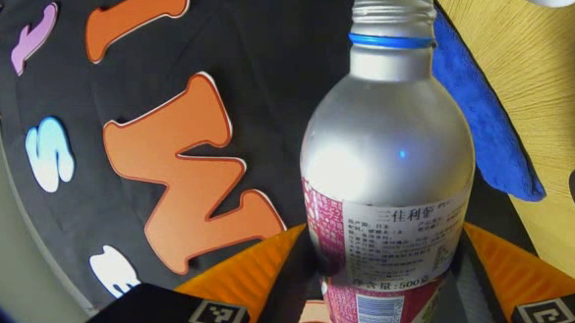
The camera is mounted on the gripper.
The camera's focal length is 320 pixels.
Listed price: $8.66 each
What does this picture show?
A gripper with orange and black fingers is at a metallic item with a printed label, above a black surface decorated with colourful shapes.
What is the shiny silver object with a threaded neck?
A metal bottle
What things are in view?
Bottle, gripper fingers, blue cloth-like item, black patterned cloth
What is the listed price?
$8.66
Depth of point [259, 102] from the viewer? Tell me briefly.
The estimated depth of point [259, 102] from the camera is 21.3 inches.
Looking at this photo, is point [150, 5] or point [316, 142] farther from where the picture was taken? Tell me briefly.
Checking point [150, 5] against point [316, 142], the farther from the camera turns out to be point [150, 5].
